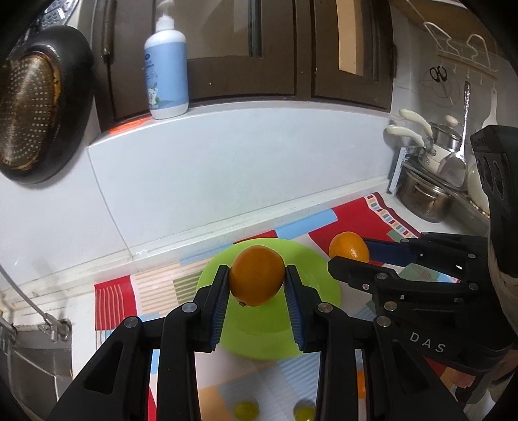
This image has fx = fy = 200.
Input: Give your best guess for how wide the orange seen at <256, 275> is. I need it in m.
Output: 0.030 m.
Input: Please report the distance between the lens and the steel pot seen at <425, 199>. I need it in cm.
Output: 40.6 cm.
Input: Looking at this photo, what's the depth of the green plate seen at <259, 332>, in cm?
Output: 24.1 cm.
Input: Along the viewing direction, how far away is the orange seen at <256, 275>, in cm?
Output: 10.3 cm.
